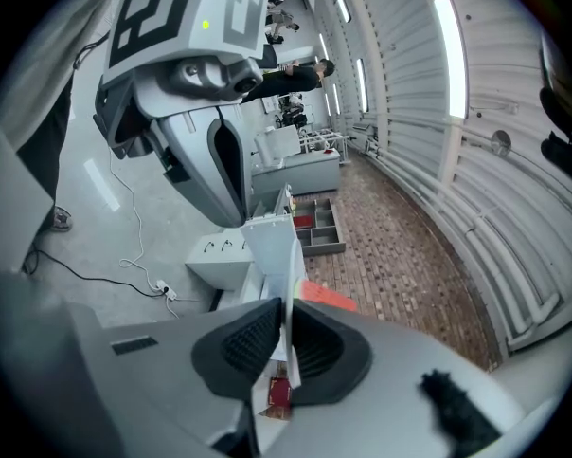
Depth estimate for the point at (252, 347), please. 67 mm
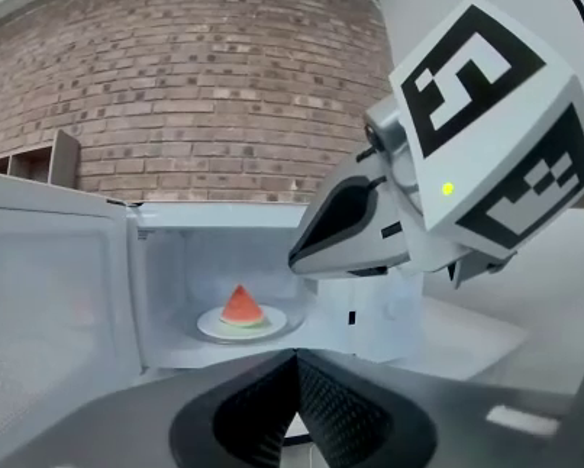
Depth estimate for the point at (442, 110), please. 65 mm
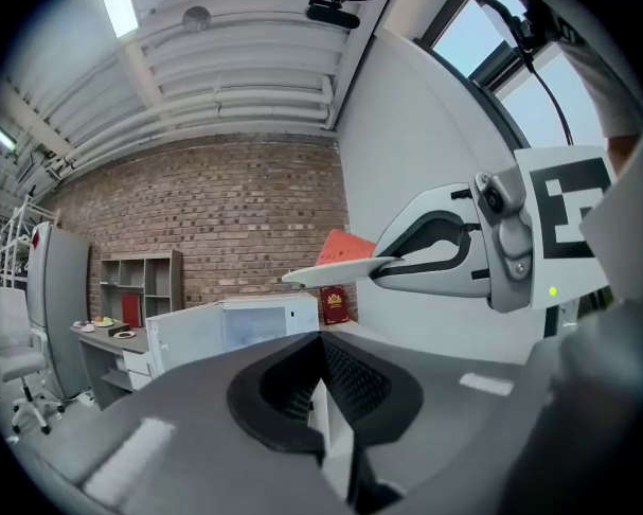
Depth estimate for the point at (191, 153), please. 1094 mm
